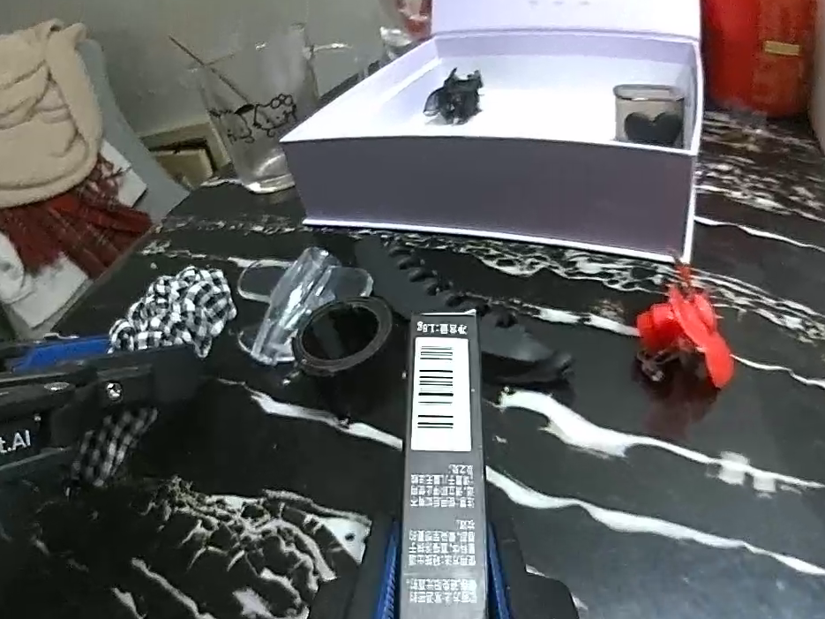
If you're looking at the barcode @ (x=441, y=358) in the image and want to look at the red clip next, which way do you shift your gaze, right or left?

right

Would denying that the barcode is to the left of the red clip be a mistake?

yes

